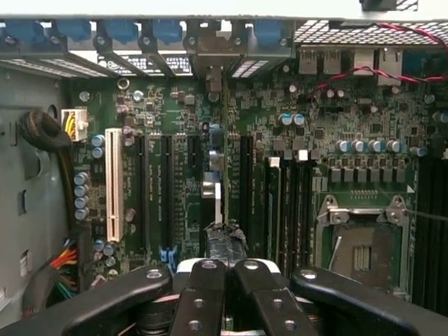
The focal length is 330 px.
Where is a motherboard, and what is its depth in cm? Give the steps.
Pixel: (307, 164)
Edges: (75, 153), (419, 177)
Span in pixels = sqrt((419 - 75)^2 + (177 - 153)^2) = 345 px
Physical span ≈ 27.5 cm
Distance from the camera = focal length * physical span / span in pixels = 330 * 27.5 / 345 = 26.3 cm
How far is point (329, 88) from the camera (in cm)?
25.5
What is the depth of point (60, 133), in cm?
21.9
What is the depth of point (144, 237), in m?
0.26
